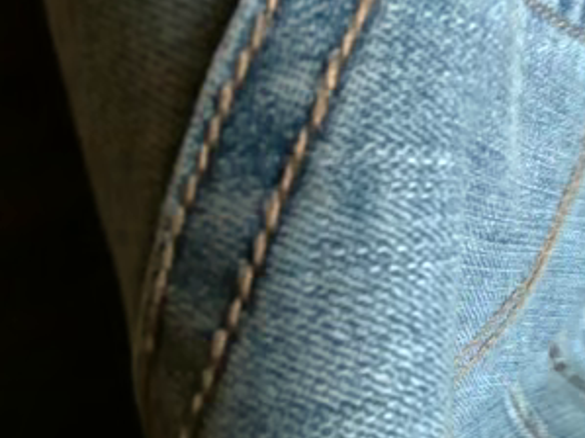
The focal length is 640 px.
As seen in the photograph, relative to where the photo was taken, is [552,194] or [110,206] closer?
[110,206]

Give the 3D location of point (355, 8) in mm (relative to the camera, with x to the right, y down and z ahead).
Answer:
(7, -21, 66)

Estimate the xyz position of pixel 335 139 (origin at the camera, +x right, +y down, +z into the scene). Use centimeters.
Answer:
(0.4, -0.8, 6.4)

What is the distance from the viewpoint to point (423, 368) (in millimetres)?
61

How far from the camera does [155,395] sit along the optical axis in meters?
0.066

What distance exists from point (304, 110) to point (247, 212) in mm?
12

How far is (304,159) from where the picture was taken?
0.063 m

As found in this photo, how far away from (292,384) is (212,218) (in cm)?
1.8

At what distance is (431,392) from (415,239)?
1.5cm

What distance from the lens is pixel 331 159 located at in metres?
0.063

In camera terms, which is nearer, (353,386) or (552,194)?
(353,386)

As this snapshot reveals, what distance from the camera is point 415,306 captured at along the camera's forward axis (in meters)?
0.062

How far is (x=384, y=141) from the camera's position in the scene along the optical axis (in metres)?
0.064

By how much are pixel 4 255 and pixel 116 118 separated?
0.034 metres

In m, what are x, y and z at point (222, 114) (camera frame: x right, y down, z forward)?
(-0.007, -0.010, 0.064)

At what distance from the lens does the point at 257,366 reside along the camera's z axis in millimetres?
62

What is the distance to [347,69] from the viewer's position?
2.55 inches

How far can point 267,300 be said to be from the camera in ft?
0.205

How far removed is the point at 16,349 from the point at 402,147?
6.2 cm

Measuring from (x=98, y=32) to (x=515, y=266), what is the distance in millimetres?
95

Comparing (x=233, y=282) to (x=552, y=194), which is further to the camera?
(x=552, y=194)
